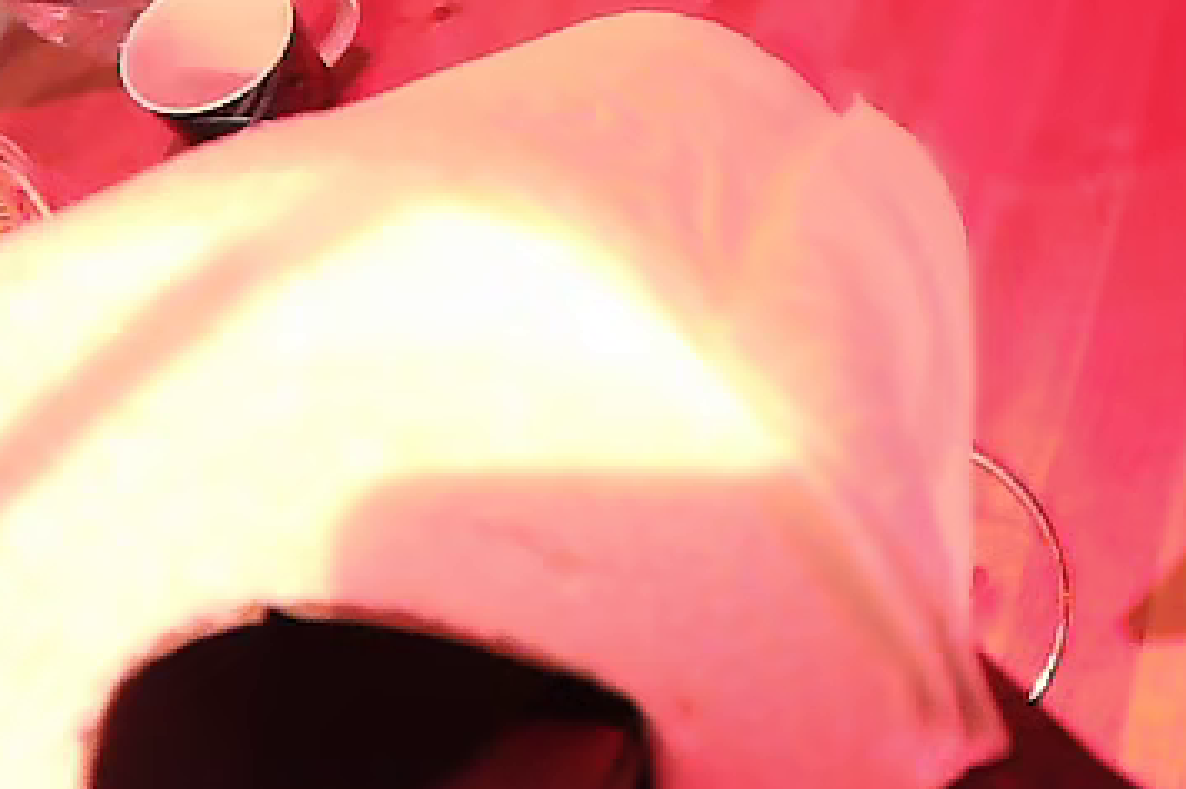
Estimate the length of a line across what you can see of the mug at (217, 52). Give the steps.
Actual span: about 11.6 cm
Endpoints: (121, 79), (358, 13)
Apparent span = sqrt((358 - 121)^2 + (79 - 13)^2) = 246 px
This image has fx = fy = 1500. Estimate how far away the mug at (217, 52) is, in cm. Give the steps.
Depth = focal length * actual span / apparent span = 1500 * 11.6 / 246 = 70.7 cm
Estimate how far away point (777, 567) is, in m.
0.098
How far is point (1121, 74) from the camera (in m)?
0.668
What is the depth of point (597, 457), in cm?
9.6
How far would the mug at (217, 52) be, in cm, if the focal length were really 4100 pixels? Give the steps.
Depth = focal length * actual span / apparent span = 4100 * 11.6 / 246 = 193.3 cm
